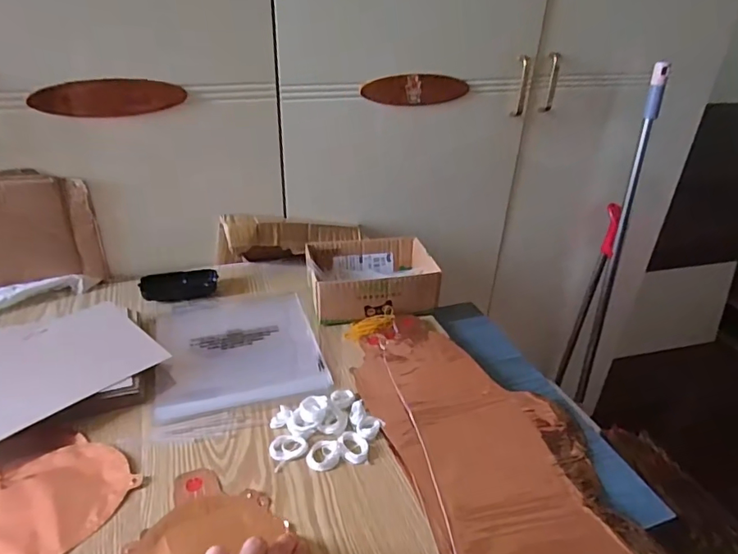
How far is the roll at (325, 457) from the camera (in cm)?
50.6
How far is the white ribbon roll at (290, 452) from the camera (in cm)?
51.0
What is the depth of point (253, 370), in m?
0.640
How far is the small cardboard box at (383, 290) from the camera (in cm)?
75.0
